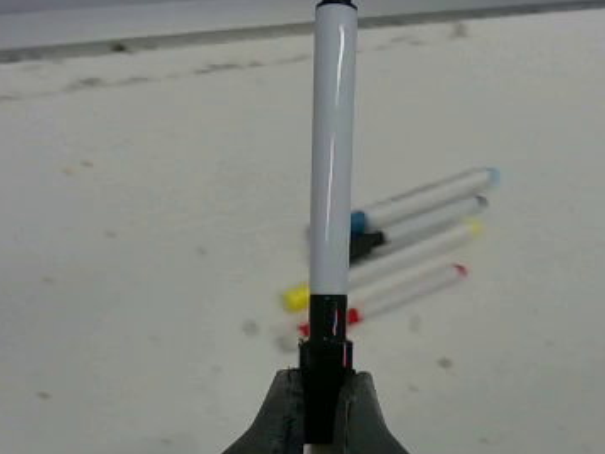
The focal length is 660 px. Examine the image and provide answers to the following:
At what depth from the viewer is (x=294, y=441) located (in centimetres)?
10.4

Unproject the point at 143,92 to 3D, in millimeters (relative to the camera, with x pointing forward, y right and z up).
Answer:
(364, -83, 70)

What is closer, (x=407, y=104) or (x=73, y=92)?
(x=73, y=92)

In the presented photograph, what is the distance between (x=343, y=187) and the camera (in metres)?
0.152

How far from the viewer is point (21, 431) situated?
297mm

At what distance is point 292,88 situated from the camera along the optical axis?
38.8cm

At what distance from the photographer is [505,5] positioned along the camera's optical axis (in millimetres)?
452

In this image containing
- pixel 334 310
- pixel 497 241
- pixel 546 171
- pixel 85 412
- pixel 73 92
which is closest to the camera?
pixel 334 310

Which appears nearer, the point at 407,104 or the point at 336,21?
the point at 336,21

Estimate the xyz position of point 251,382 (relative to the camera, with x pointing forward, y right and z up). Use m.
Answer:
(0.327, -0.025, -0.077)

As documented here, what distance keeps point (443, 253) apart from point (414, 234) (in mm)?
21

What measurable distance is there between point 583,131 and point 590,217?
6.3cm

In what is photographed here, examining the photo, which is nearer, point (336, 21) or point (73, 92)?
point (336, 21)

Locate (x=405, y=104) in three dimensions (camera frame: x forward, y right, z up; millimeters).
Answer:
(404, 63, 74)

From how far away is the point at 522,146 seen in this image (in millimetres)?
416

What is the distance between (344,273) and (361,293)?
206 millimetres

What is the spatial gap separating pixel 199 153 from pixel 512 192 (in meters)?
0.190

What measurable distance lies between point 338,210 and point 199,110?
0.234 m

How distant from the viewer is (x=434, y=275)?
1.209 feet

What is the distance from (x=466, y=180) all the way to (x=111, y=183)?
0.654ft

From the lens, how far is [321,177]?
152 millimetres

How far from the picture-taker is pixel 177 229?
0.343 m

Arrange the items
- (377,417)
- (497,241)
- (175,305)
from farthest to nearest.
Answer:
(497,241)
(175,305)
(377,417)
